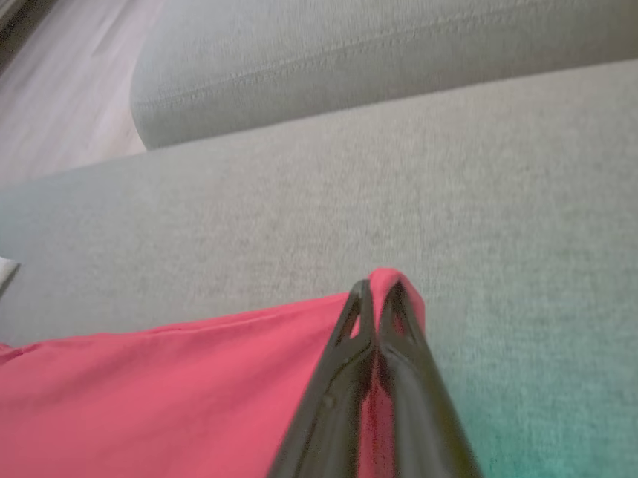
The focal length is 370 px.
> Tell me the distance between the camera and the spot at pixel x=39, y=37.
A) 2.001 m B) 1.017 m
A
> Compare the spot at pixel x=242, y=82 with the spot at pixel x=88, y=200: which one is closer to the camera?
A) the spot at pixel x=88, y=200 B) the spot at pixel x=242, y=82
A
> Does the spot at pixel x=469, y=71 lie beyond 0.5 m of the camera?
A) No B) Yes
A
> Check whether the distance from the camera to the spot at pixel x=602, y=33 is below 0.45 m.
A) Yes B) No
A
> How far does the spot at pixel x=242, y=82 sit from the spot at pixel x=602, y=33?
A) 0.306 m B) 0.724 m C) 0.471 m D) 1.114 m
A
> How far away does the spot at pixel x=59, y=95 sit from the point where this was shot?
A) 2.933 m B) 1.516 m
B
> i need the depth for the spot at pixel x=229, y=302
A) 0.372 m B) 0.175 m
B
> Distance from the spot at pixel x=88, y=200 to the spot at pixel x=39, y=37?
A) 1.380 m B) 2.302 m C) 0.828 m D) 3.840 m
B
